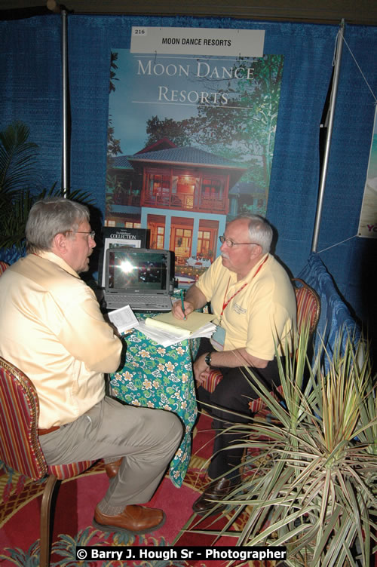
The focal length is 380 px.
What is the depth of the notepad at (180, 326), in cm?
190.7
